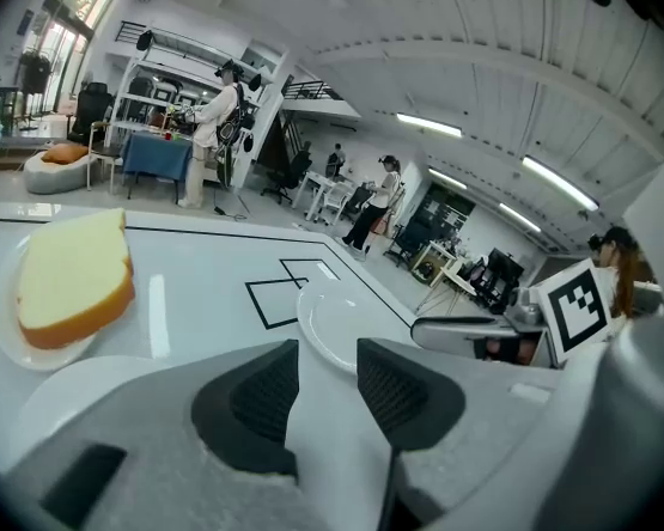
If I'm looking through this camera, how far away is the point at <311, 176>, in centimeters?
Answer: 294.4 centimeters
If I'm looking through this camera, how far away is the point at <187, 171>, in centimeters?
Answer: 134.2 centimeters
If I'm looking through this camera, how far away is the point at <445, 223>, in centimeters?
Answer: 513.5 centimeters
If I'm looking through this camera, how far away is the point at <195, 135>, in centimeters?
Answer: 114.8 centimeters
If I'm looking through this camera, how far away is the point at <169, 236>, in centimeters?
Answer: 18.7 centimeters
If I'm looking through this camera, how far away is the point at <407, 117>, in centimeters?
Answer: 237.9 centimeters
